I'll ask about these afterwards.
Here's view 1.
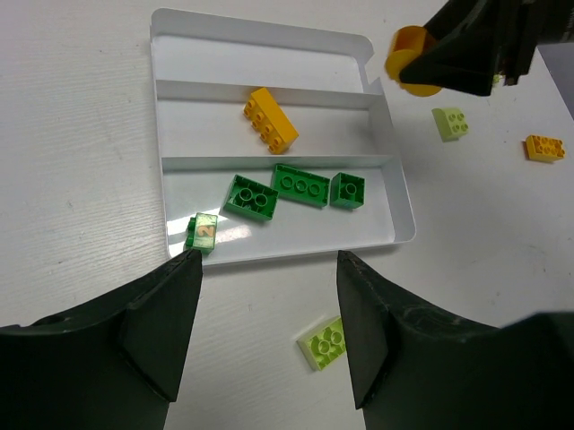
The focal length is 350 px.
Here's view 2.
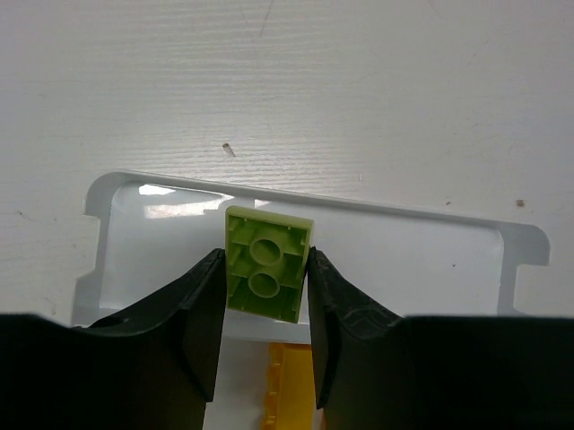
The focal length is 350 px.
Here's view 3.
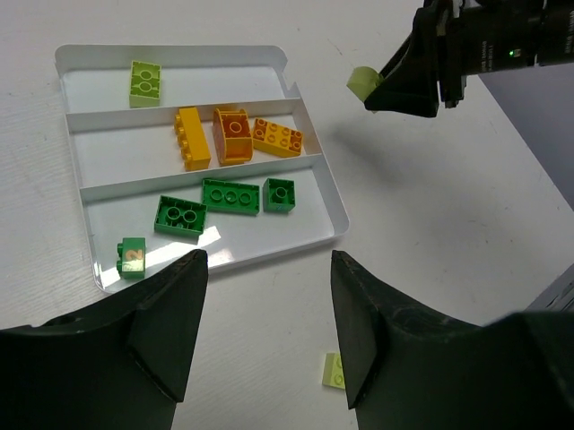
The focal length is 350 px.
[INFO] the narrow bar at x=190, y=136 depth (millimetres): 372
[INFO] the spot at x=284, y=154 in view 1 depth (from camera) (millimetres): 393
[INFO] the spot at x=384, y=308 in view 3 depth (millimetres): 84
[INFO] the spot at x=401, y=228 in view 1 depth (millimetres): 409
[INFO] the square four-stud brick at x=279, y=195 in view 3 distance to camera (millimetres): 408
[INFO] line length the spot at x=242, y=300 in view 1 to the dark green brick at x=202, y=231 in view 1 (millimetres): 81
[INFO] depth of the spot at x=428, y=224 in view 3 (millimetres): 485
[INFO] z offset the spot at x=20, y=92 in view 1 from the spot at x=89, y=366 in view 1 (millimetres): 259
